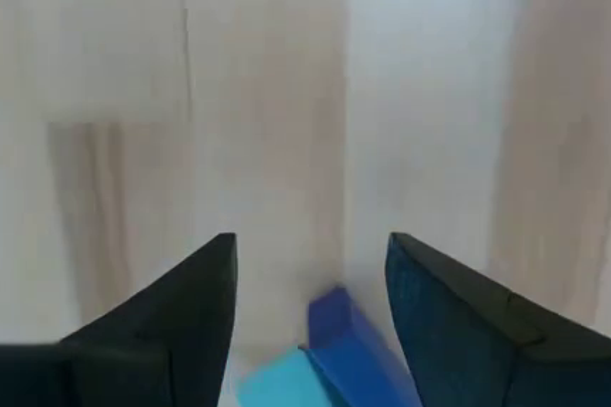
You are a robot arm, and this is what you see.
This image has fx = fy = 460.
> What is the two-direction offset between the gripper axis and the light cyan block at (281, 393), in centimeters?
Left: 0.7cm and down: 6.9cm.
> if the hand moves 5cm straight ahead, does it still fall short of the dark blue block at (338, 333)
No.
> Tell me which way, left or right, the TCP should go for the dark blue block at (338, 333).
Right.
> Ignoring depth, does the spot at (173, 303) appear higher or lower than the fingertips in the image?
Lower.
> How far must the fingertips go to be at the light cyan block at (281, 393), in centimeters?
~7.4cm.
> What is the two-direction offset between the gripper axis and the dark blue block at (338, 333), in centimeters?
Right: 1.3cm and down: 4.8cm.
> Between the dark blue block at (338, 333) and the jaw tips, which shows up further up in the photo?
The jaw tips.
